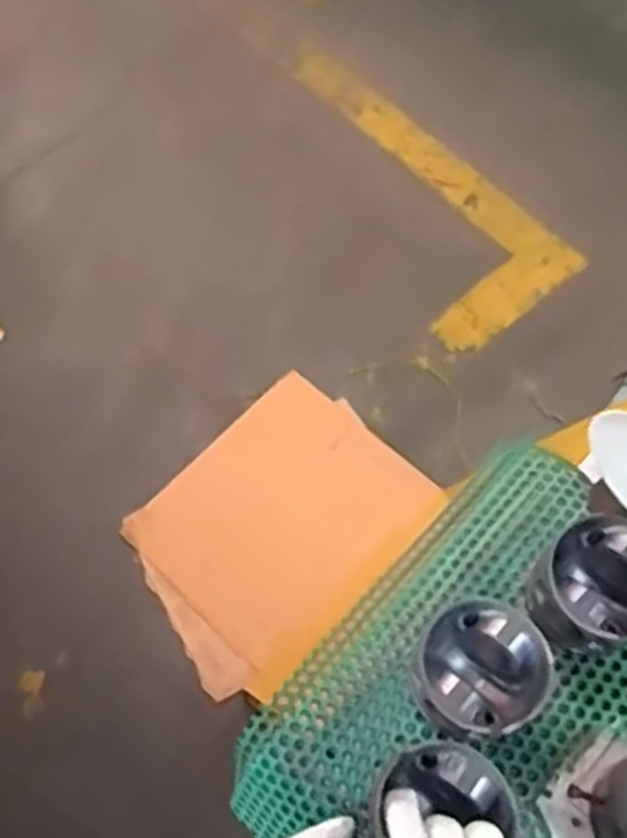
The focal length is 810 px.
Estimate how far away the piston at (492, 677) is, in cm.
58.7
